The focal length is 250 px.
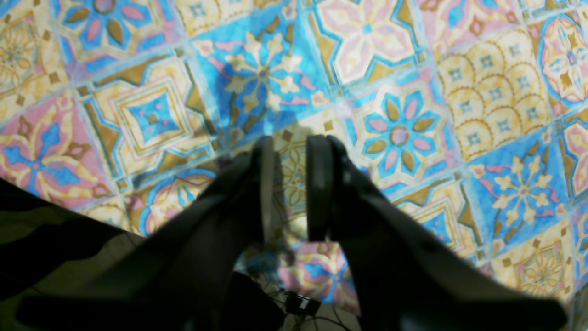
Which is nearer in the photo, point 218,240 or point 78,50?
point 218,240

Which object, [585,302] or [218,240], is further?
[585,302]

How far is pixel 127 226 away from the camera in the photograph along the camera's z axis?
19.7 cm

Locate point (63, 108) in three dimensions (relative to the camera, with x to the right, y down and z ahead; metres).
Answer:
(-0.182, -0.046, 0.189)

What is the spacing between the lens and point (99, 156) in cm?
19.3

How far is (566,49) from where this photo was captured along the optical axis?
211 millimetres

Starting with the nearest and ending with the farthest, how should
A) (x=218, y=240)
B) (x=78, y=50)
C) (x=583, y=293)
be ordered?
(x=218, y=240), (x=78, y=50), (x=583, y=293)

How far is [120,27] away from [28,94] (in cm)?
8.8

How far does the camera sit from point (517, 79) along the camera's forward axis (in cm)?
21.0

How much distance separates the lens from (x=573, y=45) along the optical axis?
21.2 cm

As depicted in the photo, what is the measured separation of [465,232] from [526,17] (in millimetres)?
189

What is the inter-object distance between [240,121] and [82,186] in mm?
134

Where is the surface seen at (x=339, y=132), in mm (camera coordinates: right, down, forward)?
(33, -29, 203)

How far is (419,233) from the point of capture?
2.65 inches

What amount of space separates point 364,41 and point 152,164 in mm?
194

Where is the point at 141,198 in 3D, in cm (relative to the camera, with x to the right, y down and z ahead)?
(-12.4, 2.4, 19.6)

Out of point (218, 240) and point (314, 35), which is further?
point (314, 35)

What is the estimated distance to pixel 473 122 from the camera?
8.27 inches

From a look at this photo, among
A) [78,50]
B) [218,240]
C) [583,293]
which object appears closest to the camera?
[218,240]

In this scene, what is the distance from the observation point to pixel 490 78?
0.682ft

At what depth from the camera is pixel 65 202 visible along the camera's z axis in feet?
0.64

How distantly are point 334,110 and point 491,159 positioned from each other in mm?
144

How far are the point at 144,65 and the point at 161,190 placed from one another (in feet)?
0.32
